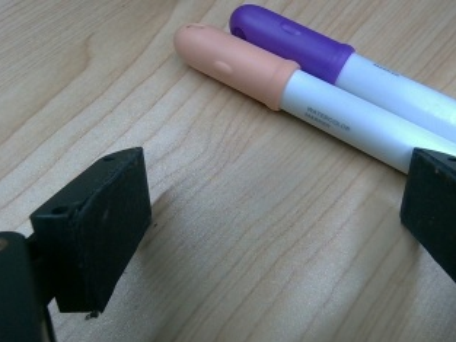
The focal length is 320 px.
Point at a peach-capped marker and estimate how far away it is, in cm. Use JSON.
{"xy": [265, 76], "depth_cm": 10.5}
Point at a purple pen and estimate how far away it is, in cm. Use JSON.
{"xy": [327, 58], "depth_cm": 10.8}
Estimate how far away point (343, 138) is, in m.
0.104
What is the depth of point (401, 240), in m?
0.098
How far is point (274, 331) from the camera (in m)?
0.087
